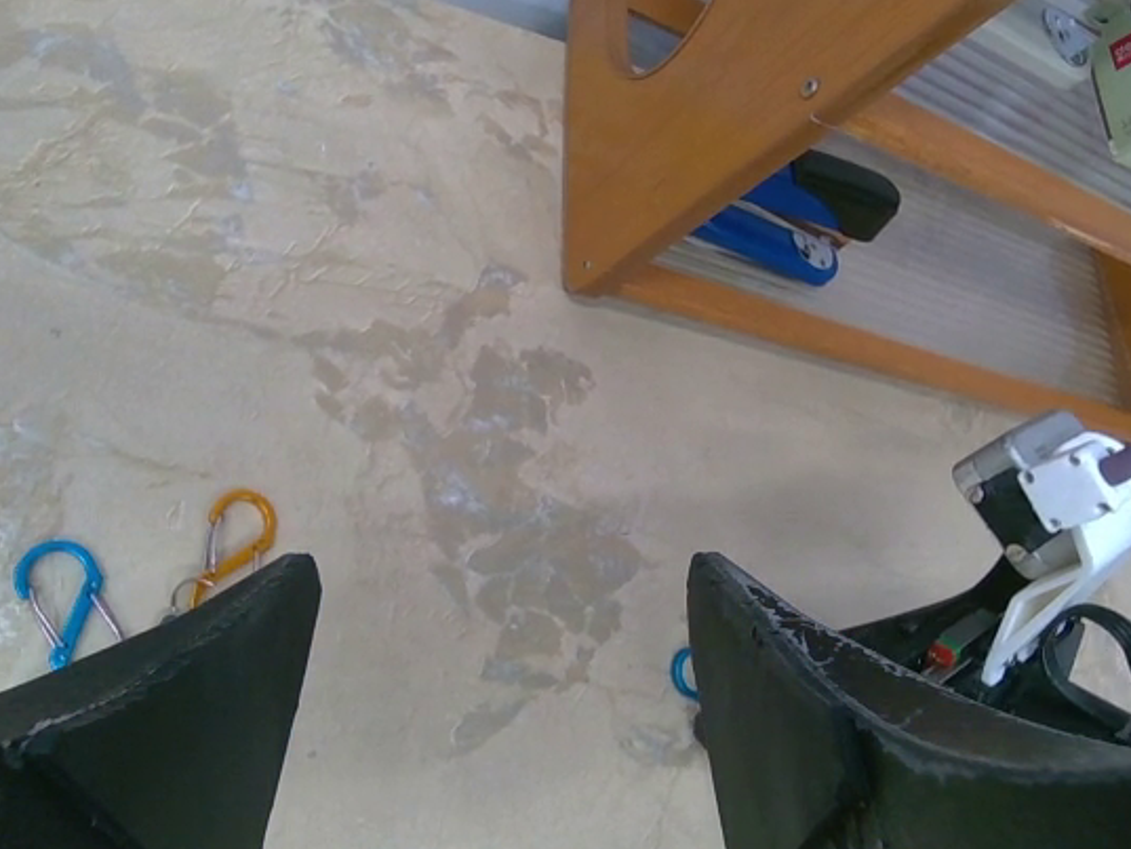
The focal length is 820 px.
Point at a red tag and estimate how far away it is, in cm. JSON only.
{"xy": [1127, 49], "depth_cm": 33.8}
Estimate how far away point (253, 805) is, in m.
0.113
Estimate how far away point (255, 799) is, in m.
0.114
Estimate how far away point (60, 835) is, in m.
0.067
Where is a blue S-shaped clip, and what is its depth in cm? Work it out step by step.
Location: (93, 588)
Edges: (42, 544), (81, 633)
Apparent size = √((81 − 42)² + (633 − 544)²) = 97 px
True size ≈ 3.0 cm
Distance from the camera = focal length × true size / apparent size = 820 × 3.0 / 97 = 25.4 cm
